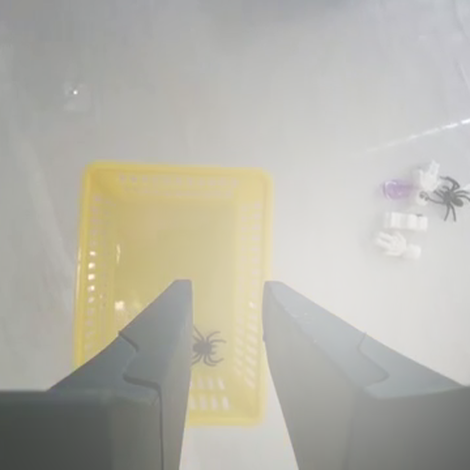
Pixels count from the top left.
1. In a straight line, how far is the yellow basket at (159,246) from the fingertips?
197 millimetres.
